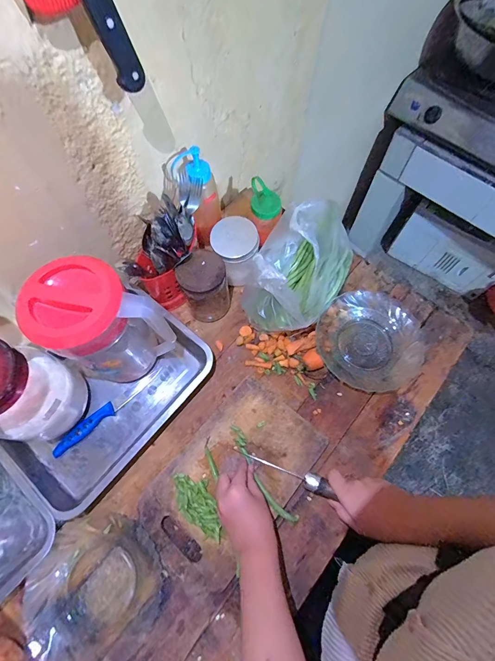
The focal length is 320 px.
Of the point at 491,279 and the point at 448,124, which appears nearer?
the point at 448,124

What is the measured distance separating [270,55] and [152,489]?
2.531 ft

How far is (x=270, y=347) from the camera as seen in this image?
0.606 metres

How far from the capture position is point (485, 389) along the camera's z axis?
1.320 meters

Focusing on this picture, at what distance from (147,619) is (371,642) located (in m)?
0.313

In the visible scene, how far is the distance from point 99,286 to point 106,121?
227 millimetres

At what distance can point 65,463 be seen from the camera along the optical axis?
0.533 metres

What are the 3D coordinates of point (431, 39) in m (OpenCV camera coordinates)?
(0.517, -0.816, 0.904)

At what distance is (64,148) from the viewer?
16.11 inches

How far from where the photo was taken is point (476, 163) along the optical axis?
3.288 feet

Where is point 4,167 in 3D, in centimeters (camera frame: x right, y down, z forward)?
(-28.4, -19.1, 37.6)

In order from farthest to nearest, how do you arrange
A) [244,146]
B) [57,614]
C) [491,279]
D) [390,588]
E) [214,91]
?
[491,279]
[244,146]
[214,91]
[57,614]
[390,588]

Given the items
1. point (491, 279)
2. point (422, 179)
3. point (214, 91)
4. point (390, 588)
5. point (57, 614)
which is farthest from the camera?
point (491, 279)

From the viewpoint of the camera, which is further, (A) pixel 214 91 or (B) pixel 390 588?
(A) pixel 214 91

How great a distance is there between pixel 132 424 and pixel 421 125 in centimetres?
124.0

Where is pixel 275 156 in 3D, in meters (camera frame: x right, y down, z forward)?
(0.067, -0.425, 0.787)

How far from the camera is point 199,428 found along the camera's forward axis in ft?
1.800

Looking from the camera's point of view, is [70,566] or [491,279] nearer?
[70,566]

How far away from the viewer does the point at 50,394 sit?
49.8 centimetres

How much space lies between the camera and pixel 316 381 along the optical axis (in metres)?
0.584

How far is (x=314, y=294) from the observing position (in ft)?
1.957

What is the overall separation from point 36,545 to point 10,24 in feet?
2.139

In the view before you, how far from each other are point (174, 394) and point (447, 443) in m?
1.171
